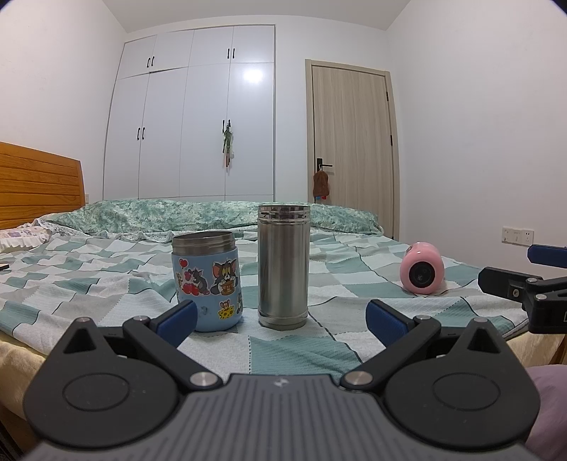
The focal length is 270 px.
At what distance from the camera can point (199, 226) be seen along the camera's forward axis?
3.702 feet

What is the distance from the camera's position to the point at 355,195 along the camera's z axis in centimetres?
239.0

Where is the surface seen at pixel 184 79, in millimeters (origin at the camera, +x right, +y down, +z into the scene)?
(-972, -1540, 2148)

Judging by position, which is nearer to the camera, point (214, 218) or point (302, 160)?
point (214, 218)

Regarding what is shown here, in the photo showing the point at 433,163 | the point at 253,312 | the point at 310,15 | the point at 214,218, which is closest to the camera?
the point at 253,312

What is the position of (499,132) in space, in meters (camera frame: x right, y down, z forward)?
(1.323, -0.633, 1.119)

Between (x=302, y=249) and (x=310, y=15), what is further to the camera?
(x=310, y=15)

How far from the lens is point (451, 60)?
138.1 centimetres

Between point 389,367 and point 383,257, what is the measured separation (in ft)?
2.116

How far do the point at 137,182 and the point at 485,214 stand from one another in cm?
286.0

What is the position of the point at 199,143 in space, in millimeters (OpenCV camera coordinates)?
(-759, -843, 2233)

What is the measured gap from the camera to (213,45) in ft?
6.983

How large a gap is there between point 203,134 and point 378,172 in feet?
5.500

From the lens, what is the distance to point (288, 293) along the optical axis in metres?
0.305

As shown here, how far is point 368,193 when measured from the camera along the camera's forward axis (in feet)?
7.865

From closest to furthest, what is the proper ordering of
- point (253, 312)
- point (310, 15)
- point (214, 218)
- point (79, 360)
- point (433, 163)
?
point (79, 360), point (253, 312), point (214, 218), point (433, 163), point (310, 15)

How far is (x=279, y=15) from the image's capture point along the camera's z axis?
214.0cm

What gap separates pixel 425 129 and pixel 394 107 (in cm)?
56.8

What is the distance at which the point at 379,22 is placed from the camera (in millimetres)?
2115

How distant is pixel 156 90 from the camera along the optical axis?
2.134m

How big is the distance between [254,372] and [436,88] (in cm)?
236.0

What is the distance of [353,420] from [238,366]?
194 millimetres

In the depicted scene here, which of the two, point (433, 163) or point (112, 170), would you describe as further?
point (112, 170)
